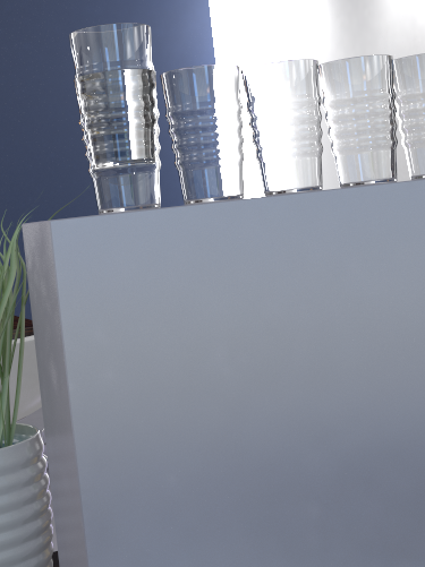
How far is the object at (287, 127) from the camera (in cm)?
93.1
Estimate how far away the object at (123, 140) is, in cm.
87.4
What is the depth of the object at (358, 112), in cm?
96.0
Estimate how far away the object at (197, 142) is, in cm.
90.2
